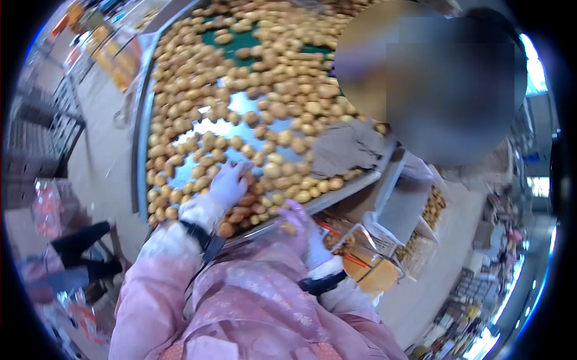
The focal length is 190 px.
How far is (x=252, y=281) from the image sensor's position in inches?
13.11

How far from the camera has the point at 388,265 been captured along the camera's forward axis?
696 millimetres

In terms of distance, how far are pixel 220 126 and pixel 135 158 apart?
0.313m

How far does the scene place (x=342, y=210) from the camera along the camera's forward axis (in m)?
0.985

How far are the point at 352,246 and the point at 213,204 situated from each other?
87.2cm

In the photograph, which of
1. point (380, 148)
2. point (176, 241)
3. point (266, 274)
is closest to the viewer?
point (176, 241)

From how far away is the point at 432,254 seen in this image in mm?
1076

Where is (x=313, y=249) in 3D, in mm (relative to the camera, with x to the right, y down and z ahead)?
(70, 165, 396)

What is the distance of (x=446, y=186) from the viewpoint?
39.08 inches

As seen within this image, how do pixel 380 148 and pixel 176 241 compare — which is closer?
pixel 176 241

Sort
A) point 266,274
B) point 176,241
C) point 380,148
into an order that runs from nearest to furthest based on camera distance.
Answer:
point 176,241
point 266,274
point 380,148

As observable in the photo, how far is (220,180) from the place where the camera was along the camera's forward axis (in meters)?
0.445

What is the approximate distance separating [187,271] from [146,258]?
0.087 m

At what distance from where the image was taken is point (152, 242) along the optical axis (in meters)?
0.260

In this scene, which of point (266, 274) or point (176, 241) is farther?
point (266, 274)

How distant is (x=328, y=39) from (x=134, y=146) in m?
0.796

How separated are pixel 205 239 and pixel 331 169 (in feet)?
1.238

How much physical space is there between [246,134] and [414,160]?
2.582 ft

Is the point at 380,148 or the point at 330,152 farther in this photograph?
the point at 380,148

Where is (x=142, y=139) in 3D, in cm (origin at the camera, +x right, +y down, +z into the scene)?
(-45.2, -12.0, 46.1)

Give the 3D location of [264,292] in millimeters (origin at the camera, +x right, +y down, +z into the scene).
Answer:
(-34, 220, 300)

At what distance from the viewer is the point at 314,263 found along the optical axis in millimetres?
393

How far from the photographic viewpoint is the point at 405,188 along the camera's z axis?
3.278ft
